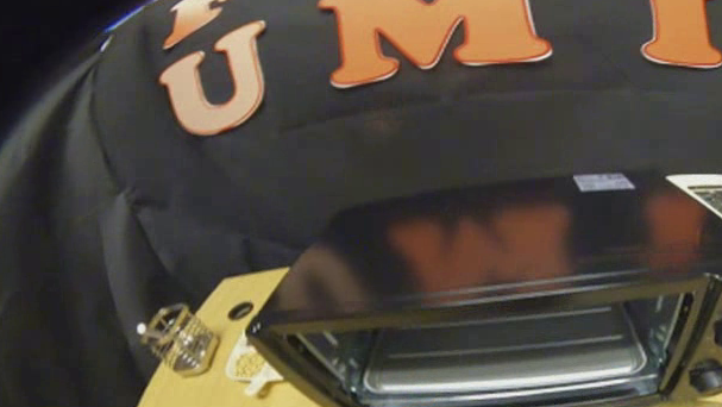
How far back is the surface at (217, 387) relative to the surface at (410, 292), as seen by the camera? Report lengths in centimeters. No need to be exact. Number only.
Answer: 26
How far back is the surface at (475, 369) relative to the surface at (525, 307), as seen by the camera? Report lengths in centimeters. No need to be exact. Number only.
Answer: 9
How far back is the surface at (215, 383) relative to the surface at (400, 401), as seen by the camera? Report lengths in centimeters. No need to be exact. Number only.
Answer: 21
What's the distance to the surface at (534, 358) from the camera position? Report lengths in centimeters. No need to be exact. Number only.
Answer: 26
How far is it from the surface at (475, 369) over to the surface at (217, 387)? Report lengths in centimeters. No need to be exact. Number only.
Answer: 40
